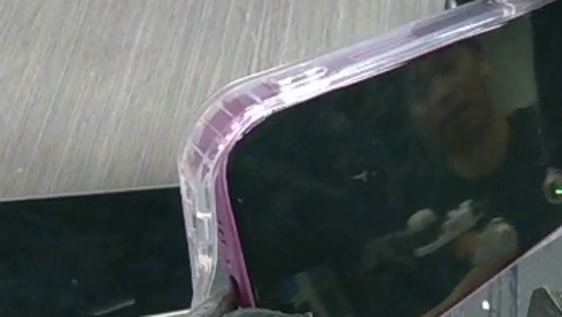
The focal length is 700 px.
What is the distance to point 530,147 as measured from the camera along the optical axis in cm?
16.1

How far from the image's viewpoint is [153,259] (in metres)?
0.371

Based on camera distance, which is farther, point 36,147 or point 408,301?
point 36,147

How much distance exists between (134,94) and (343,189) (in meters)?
0.298

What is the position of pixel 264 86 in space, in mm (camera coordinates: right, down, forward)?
(-2, -13, 129)

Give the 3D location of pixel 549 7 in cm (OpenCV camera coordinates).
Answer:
(6.0, -3.4, 15.1)

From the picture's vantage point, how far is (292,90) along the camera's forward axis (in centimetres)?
12.9

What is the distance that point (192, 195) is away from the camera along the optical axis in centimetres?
13.1

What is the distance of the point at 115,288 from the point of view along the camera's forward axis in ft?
1.179

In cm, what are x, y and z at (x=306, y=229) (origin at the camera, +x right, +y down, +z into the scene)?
(0.5, 1.4, 13.8)

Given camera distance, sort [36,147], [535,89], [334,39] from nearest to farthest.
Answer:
[535,89] < [36,147] < [334,39]

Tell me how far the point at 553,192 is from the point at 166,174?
0.878 feet

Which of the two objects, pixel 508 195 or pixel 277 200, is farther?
pixel 508 195

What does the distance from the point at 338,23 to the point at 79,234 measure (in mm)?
233

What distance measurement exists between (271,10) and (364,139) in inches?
14.06

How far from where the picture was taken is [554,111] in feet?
0.532

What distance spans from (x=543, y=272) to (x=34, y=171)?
32.1 centimetres

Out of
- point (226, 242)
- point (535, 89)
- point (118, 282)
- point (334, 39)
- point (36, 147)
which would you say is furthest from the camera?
point (334, 39)

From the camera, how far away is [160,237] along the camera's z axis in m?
0.378

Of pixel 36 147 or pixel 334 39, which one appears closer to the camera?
pixel 36 147

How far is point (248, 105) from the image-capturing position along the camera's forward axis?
0.415 feet

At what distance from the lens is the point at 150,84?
0.426 metres

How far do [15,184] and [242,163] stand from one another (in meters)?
0.278
